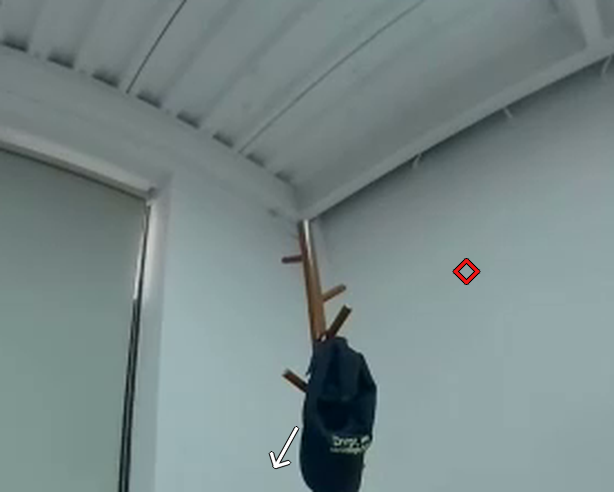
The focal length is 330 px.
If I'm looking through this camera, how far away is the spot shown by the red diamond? Maybe 157.8 centimetres.
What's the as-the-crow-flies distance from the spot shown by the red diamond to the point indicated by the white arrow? That's roughly 124.3 centimetres.
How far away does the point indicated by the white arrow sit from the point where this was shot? Roughly 127.9 centimetres from the viewpoint.
